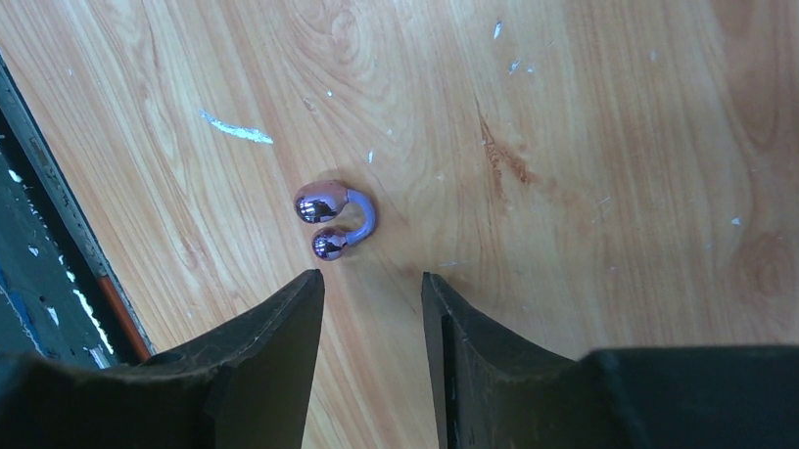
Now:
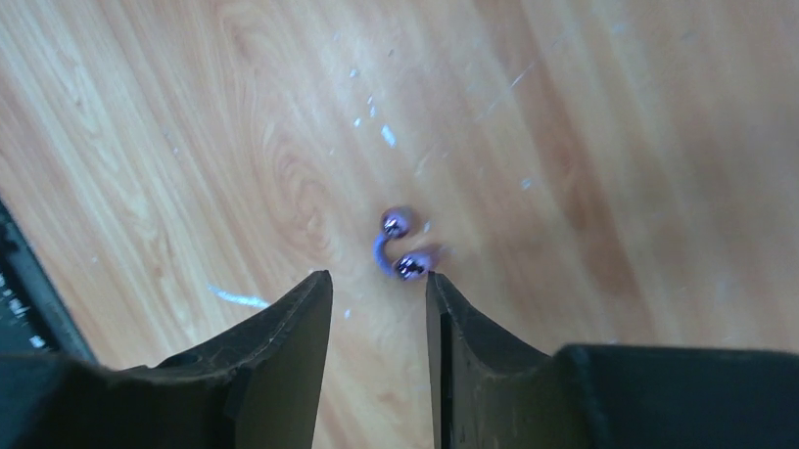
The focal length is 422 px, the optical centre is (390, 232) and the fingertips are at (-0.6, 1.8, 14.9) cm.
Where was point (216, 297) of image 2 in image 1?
[210, 127]
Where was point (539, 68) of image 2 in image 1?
out of view
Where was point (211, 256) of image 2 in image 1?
[205, 70]
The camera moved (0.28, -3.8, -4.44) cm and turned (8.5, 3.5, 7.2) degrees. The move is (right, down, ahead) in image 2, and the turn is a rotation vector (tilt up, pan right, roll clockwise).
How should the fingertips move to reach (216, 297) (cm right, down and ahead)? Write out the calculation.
Same point in image 1: (210, 127)
Lens distortion: small
Without the rotation = (210, 127) rotated by (-8.5, -3.5, -7.2) degrees = (175, 214)
Shift in y = 214 − 297 = -83 px
Pixels from centre = 214 − 232 = -18 px
Depth = (focal length × move down − pixels from centre × move ahead) / shift = (422 × (-3.8) − (-18) × (-4.44)) / (-83) = (-1603.6 − 79.92) / (-83) = -1683.52 / (-83) = 20.3 cm
Right of the camera = (x − centre x) × depth / focal length = (216 − 390) × 20.3 / 422 = -8.4 cm
Down from the camera = (y − centre y) × depth / focal length = (297 − 232) × 20.3 / 422 = 3.1 cm
Offset = (right, down, depth) − fingertips = (-8.4, 3.1, 20.3) − (-0.6, 1.8, 14.9) = (-7.8, 1.3, 5.4) cm
Is that point where the fingertips would close? no
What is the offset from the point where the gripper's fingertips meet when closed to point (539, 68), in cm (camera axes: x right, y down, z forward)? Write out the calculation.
Same point in image 1: out of view, so can't triangulate
Estimated depth ≈ 14.2 cm
Right of the camera = (x − centre x) × depth / focal length = (539 − 390) × 14.2 / 422 = 5.0 cm
Down from the camera = (y − centre y) × depth / focal length = (68 − 232) × 14.2 / 422 = -5.5 cm
Offset = (right, down, depth) − fingertips = (5.0, -5.5, 14.2) − (-0.6, 1.8, 14.9) = (5.6, -7.3, -0.7) cm
Is that point where the fingertips would close? no
